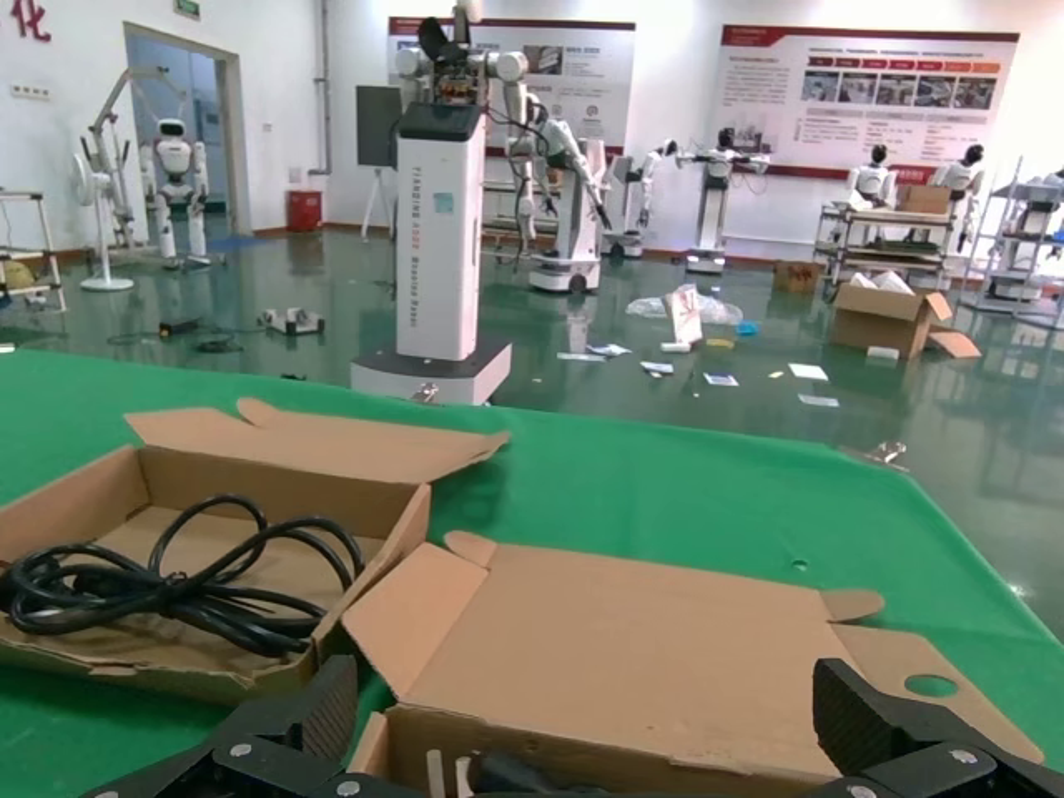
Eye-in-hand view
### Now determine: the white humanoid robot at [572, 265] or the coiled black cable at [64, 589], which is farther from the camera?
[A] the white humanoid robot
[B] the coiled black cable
A

